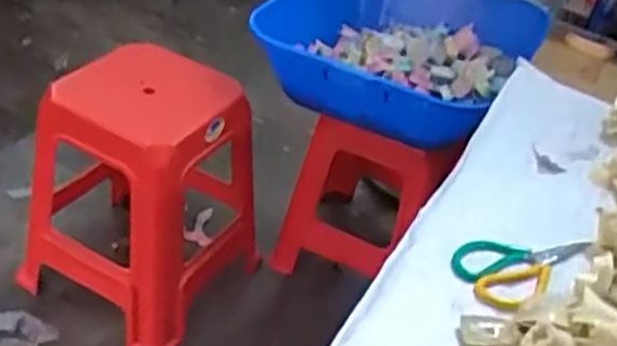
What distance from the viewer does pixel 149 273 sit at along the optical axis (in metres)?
1.460

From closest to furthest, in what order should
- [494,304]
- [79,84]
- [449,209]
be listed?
1. [494,304]
2. [449,209]
3. [79,84]

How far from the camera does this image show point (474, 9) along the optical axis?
1.786m

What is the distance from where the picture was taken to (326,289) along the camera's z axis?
1.686 metres

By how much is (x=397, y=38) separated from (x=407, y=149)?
275 mm

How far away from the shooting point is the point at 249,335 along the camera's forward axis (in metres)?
1.767

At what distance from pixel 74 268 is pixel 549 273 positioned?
94.6 centimetres

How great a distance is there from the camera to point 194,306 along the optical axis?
1851mm

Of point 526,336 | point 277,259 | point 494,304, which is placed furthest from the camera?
point 277,259

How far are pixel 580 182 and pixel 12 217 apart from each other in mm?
1265

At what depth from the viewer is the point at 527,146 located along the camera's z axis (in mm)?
1092

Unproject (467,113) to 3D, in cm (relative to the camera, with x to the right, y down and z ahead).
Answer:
(27.5, -10.3, 132.3)

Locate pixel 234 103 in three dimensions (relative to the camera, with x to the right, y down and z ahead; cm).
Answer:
(-13.6, -12.7, 138.8)

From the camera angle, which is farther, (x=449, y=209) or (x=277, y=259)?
(x=277, y=259)

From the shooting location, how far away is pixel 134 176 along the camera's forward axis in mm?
1339

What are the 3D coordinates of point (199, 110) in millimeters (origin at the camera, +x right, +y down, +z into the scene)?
(-198, -114, 1376)

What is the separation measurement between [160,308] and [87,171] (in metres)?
0.464

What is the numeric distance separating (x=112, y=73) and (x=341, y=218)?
100.6cm

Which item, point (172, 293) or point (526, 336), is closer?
point (526, 336)

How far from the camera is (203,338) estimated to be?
1815mm

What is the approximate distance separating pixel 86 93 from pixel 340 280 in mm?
678

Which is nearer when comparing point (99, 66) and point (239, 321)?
point (99, 66)

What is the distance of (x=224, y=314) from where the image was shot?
1804mm
